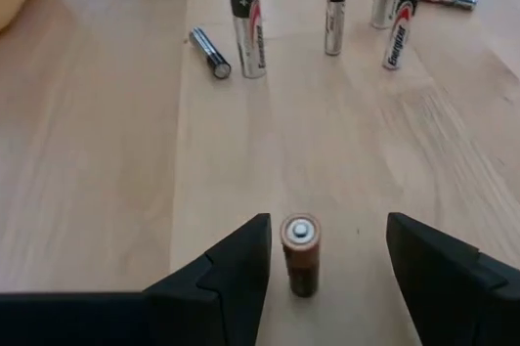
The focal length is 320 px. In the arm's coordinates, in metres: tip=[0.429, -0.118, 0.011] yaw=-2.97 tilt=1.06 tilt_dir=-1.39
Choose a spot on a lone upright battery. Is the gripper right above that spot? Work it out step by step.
Lone upright battery: pixel (302, 253)
Where the gripper would land: (328, 241)
Offset right in the image ≈ -0.010 m
Offset up in the image ≈ -0.022 m
Image right, in the arm's axes = (cos(yaw), sin(yaw)) = (cos(-2.97), sin(-2.97)) = (-0.985, -0.171)
Image up, in the arm's axes = (-sin(yaw), cos(yaw)) = (0.171, -0.985)
Move = offset right × image right + offset up × image up = -0.010 × (-0.985, -0.171) + (-0.022) × (0.171, -0.985) = (0.006, 0.023) m
Target = tip + move = (0.429, -0.118) + (0.006, 0.023) = (0.435, -0.095) m
Length of the move = √(0.006² + 0.023²) = 0.024 m
Lined up (within 0.02 m)? 0.024 ≥ 0.02, so no
